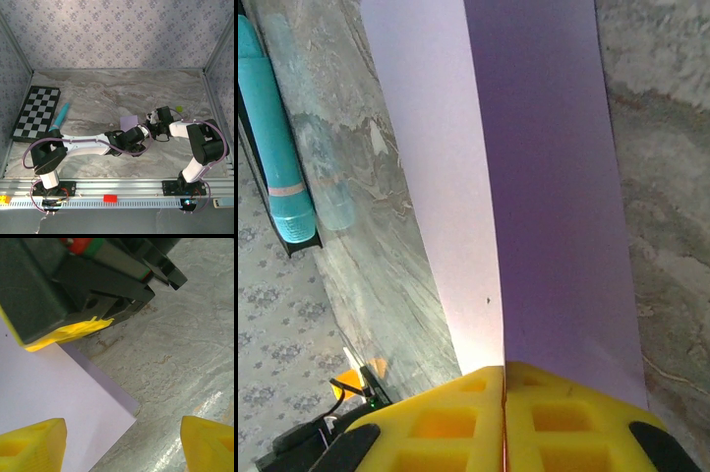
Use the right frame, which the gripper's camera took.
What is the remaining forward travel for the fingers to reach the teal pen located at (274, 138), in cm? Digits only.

33.8

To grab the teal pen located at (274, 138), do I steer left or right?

left

